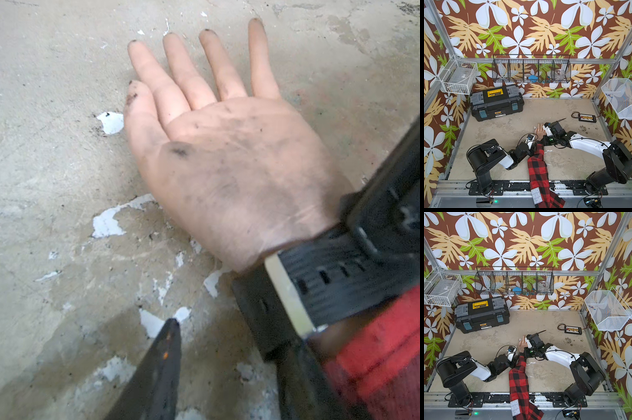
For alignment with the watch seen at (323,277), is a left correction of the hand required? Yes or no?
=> no
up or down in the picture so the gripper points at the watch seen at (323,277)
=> That's a move up.
